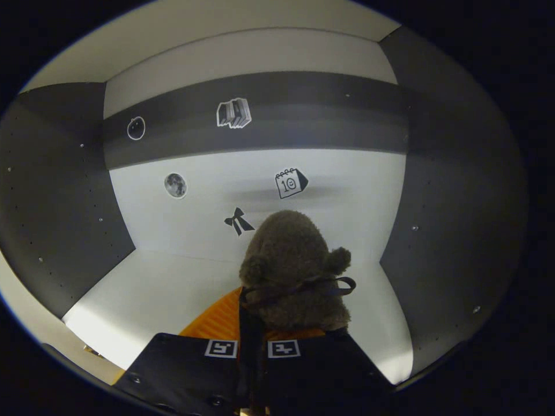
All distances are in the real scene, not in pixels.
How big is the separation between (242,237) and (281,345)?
22.2 centimetres

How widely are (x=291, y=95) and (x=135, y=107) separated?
0.25 meters

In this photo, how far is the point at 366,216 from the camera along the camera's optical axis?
24.8 centimetres

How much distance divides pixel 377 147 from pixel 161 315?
1.253 ft

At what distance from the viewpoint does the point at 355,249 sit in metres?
0.27

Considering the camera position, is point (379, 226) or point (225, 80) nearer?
point (225, 80)

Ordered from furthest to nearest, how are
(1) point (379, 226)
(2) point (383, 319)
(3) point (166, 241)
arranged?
1. (3) point (166, 241)
2. (1) point (379, 226)
3. (2) point (383, 319)

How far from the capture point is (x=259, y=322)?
0.287 feet

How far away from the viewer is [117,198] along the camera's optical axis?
0.26 meters

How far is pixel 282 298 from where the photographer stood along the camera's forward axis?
10.0 centimetres

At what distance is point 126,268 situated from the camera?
0.24m

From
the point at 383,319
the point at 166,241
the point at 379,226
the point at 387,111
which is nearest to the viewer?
the point at 383,319

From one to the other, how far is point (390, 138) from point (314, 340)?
0.26 m

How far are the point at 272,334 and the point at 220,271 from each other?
21.6 centimetres

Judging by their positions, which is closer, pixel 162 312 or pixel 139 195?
pixel 162 312

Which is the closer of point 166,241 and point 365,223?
point 365,223

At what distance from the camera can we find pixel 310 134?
0.21m

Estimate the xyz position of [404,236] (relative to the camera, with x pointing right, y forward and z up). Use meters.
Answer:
(0.180, 0.210, -0.043)

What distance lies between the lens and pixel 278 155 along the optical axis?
0.22 metres

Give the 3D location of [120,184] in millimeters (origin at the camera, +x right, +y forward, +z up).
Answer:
(-283, 246, 52)

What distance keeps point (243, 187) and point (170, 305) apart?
0.709 feet

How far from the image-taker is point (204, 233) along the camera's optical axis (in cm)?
27.6

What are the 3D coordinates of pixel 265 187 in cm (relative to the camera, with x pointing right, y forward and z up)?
(-1.5, 24.2, 3.1)
